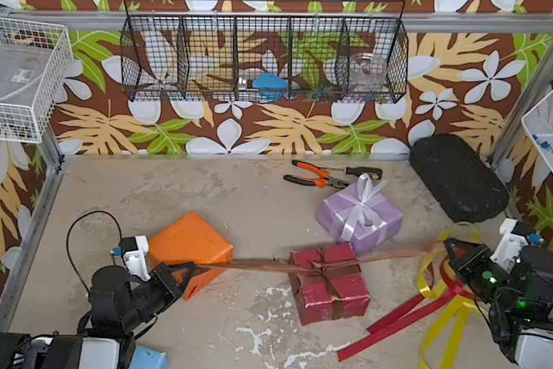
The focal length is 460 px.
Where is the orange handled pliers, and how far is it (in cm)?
(325, 180), 116.0 cm
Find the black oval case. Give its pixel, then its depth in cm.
(470, 189), 108.9 cm
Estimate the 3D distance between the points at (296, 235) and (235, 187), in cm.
20.8
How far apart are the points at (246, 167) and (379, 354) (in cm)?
56.7
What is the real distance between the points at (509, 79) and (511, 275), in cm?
58.0
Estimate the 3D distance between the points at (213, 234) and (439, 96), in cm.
64.9
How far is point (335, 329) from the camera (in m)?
0.93
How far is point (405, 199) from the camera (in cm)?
114.8
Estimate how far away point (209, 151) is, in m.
1.27
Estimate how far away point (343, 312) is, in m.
0.90
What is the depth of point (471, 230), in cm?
107.9
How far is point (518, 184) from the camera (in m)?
1.20
